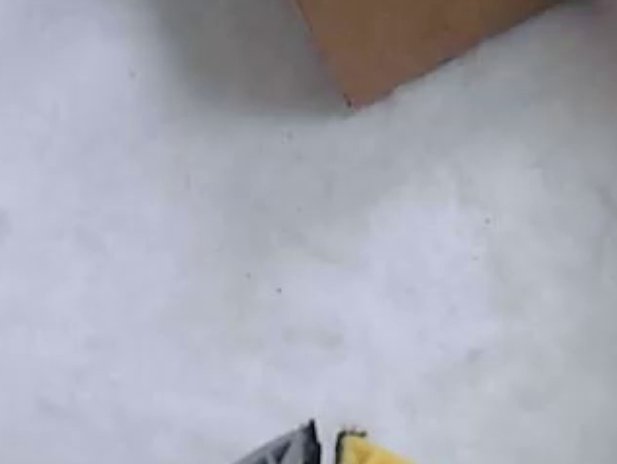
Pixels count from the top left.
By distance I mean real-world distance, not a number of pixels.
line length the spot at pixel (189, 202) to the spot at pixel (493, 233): 6.9 cm
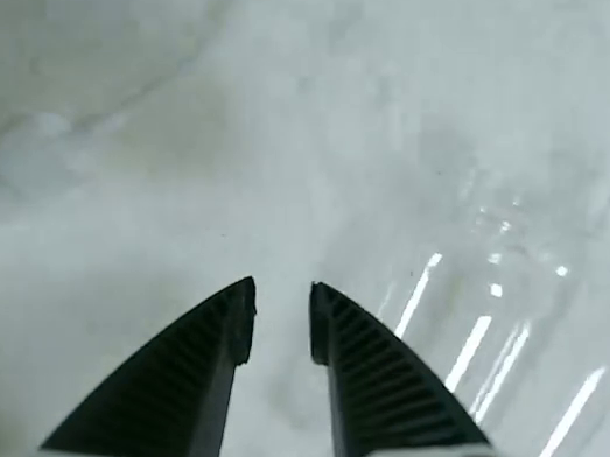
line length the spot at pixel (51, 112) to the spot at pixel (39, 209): 3.0 cm
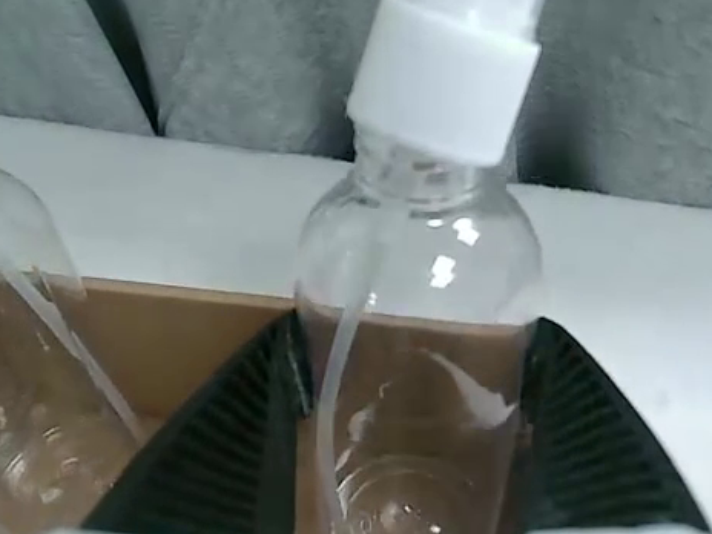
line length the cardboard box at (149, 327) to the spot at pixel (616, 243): 19.1 cm
